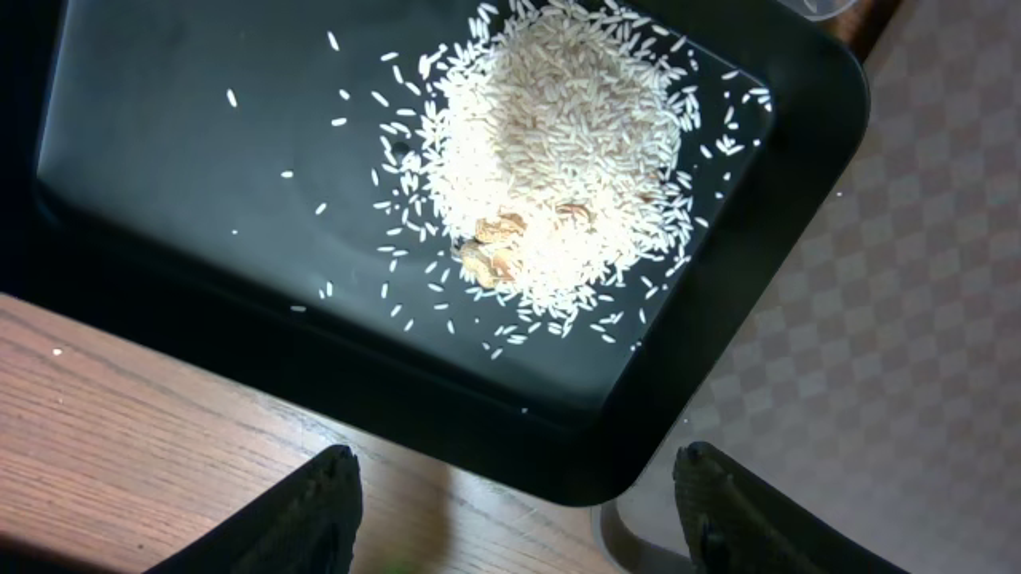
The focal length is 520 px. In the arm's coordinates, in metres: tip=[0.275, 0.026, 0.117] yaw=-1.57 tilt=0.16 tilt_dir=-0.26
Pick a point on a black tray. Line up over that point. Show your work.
Black tray: pixel (551, 416)
Spot straight below the gripper: (500, 280)
Gap right in the image: about 0.023 m
Gap up in the image: about -0.066 m
Image right, in the arm's axes = (cos(yaw), sin(yaw)) = (cos(-1.57), sin(-1.57)) = (0.001, -1.000)
Image up, in the arm's axes = (-sin(yaw), cos(yaw)) = (1.000, 0.001)
Move = gap right * image right + gap up * image up = 0.023 * (0.001, -1.000) + (-0.066) * (1.000, 0.001) = (-0.066, -0.023) m
Goal = tip + move = (0.275, 0.026) + (-0.066, -0.023) = (0.209, 0.003) m
Distance to move = sqrt((-0.066)^2 + (-0.023)^2) = 0.070 m
Lined up to begin with (within 0.02 m)? 0.070 >= 0.02, so no
